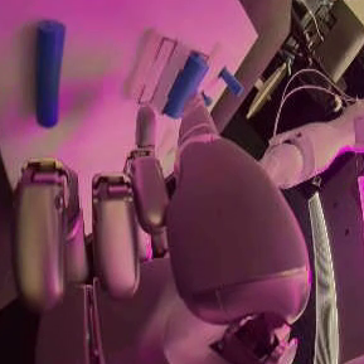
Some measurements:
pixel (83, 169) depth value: 16 centimeters.
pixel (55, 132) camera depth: 10 centimeters.
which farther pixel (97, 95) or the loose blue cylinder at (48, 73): Pixel (97, 95).
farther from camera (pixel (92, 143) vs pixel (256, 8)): Pixel (256, 8).
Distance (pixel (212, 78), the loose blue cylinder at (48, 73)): 23 centimeters.
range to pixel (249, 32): 23 centimeters.
